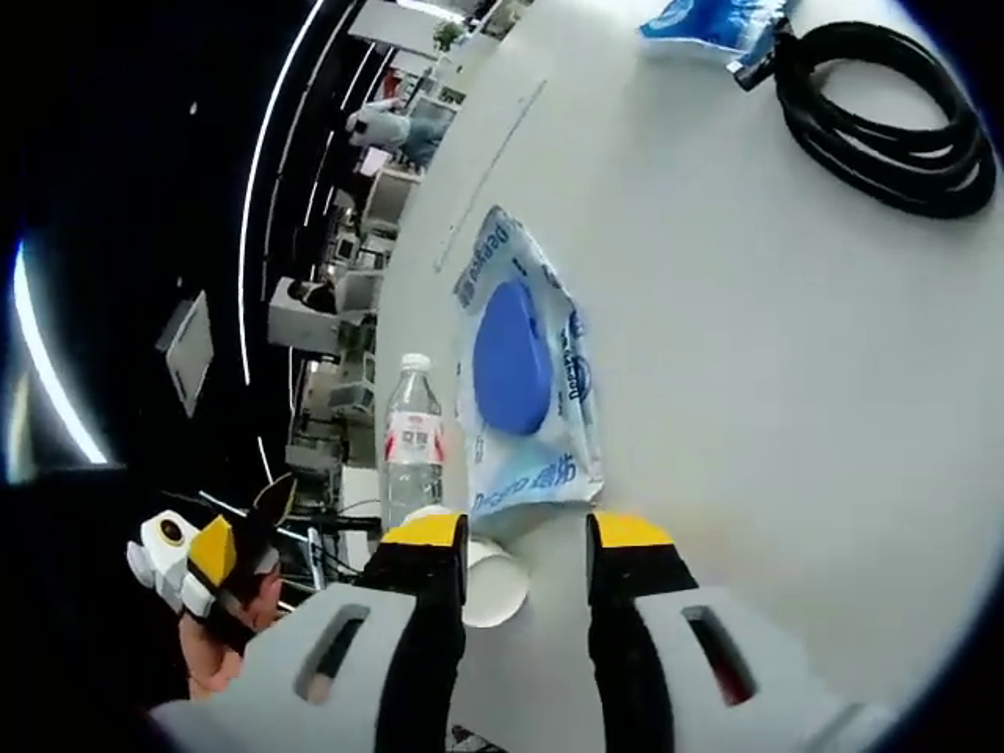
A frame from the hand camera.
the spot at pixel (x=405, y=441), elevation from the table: 4 centimetres
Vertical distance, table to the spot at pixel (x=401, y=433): 5 centimetres
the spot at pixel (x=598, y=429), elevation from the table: 0 centimetres
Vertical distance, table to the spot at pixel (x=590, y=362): 0 centimetres
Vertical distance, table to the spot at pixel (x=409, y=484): 4 centimetres
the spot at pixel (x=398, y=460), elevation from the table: 5 centimetres
